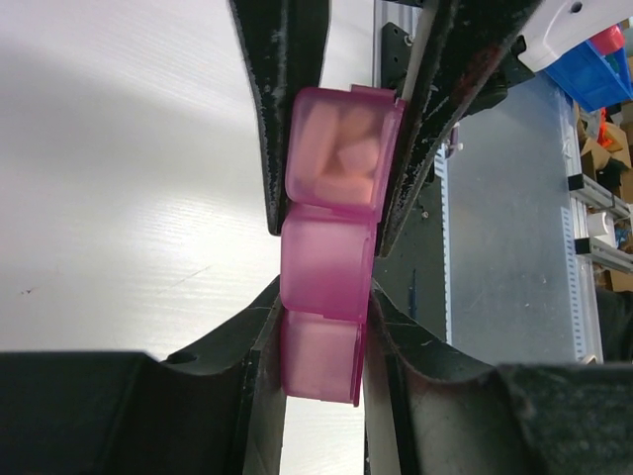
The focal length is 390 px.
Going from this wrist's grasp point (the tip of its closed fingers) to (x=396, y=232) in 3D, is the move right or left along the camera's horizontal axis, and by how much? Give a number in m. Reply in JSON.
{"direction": "right", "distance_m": 0.019}

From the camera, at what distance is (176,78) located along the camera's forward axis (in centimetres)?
29.6

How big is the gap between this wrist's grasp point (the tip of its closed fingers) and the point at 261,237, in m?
0.179

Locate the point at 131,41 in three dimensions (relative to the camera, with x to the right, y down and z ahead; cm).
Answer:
(-13.9, -14.4, 27.9)

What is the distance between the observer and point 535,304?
0.576 meters

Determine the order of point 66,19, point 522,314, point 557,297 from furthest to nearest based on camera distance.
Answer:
point 557,297 > point 522,314 > point 66,19

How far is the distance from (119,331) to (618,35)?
858mm

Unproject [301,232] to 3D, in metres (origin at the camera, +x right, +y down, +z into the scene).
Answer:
(-0.005, -0.001, 0.094)

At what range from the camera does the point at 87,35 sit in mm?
262

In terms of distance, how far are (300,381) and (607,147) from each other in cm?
314.6

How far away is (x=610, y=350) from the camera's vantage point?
830mm

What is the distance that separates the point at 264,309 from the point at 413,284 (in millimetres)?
334

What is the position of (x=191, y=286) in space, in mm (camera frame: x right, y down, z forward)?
(-94, 35, 279)

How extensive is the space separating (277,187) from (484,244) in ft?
1.560

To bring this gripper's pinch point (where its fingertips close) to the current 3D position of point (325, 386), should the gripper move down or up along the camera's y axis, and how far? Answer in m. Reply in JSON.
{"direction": "down", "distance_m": 0.021}

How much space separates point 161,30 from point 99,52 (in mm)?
53

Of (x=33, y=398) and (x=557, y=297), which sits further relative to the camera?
(x=557, y=297)

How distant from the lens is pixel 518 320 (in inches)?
21.25

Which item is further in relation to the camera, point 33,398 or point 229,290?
point 229,290

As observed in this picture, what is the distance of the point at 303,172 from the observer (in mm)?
89

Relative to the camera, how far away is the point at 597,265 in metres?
0.750

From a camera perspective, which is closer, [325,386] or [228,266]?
[325,386]

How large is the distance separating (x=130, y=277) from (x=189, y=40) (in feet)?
0.637

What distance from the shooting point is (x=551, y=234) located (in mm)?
650

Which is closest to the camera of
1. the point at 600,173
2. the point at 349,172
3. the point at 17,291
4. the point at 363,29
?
the point at 349,172

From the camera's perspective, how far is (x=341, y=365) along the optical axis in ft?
0.336

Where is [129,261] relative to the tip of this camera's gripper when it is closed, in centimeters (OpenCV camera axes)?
(-12.9, -0.3, 10.7)
